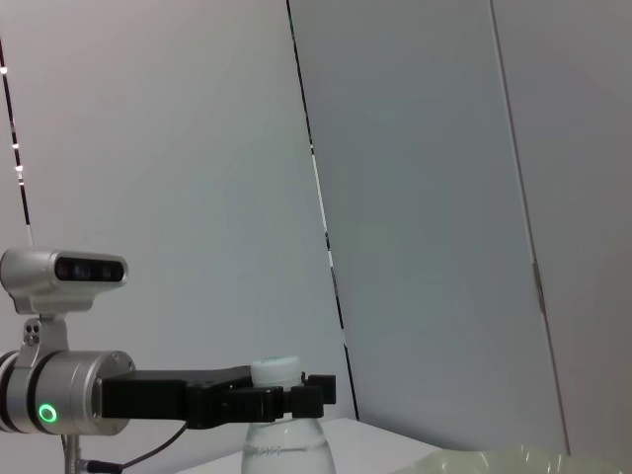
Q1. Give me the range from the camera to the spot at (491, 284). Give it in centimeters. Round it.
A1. 62

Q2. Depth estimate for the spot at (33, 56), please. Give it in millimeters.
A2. 761

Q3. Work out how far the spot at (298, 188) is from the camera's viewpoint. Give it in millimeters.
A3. 905

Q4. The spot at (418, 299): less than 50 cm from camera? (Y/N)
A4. N.

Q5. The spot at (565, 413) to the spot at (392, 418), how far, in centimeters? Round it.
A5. 31

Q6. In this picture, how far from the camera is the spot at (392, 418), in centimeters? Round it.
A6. 83

